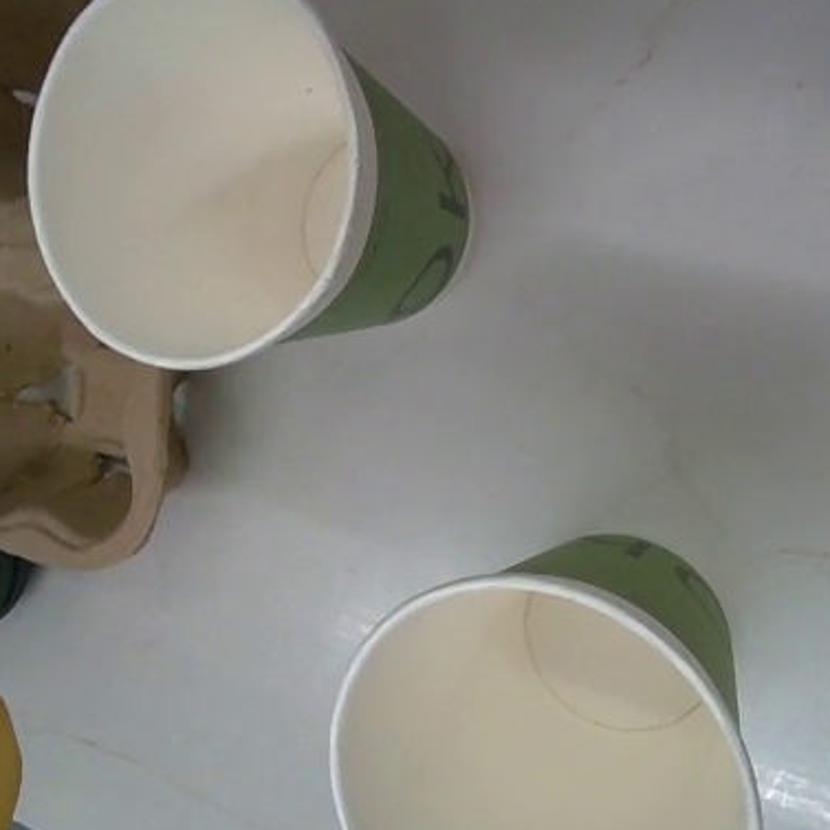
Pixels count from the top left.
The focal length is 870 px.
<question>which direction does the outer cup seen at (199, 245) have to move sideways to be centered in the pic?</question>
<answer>Right</answer>
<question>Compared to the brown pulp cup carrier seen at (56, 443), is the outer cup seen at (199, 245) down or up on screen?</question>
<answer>Up</answer>
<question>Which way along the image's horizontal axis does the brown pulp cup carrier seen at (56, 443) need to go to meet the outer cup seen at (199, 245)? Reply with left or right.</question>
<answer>Right</answer>
